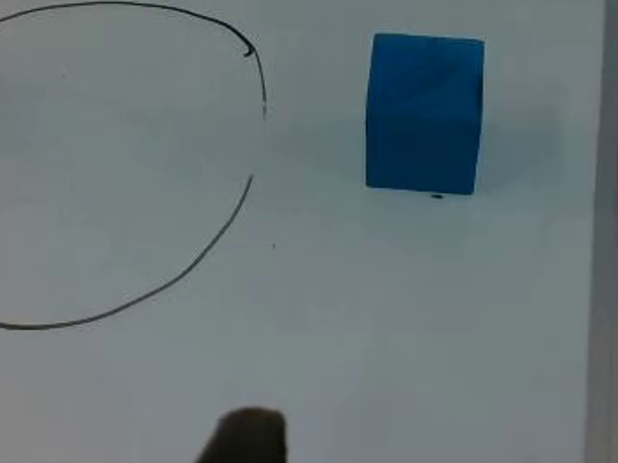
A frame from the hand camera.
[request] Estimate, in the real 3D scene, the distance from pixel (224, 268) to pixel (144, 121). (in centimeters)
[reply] Somewhere around 10 centimeters.
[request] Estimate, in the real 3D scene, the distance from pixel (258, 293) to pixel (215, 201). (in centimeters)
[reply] Somewhere around 6 centimeters.
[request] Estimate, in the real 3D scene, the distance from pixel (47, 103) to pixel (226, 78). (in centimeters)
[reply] Somewhere around 9 centimeters.
